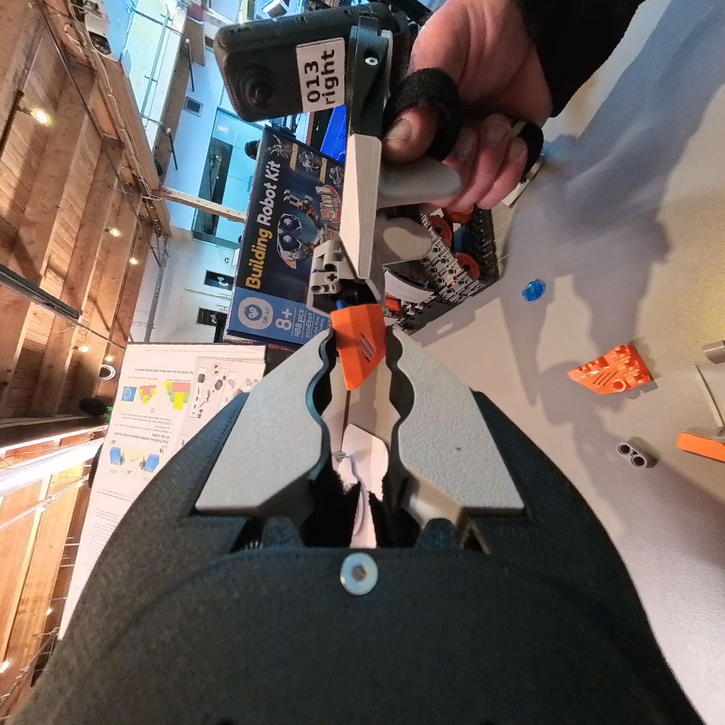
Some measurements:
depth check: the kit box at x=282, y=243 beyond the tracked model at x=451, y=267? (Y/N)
Y
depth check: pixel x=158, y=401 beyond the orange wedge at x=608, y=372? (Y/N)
Y
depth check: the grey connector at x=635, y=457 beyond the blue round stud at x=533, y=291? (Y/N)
N
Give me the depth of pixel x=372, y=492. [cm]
42.5 cm
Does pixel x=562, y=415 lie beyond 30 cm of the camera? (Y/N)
N
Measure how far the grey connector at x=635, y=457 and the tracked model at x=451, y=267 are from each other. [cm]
18.7 cm
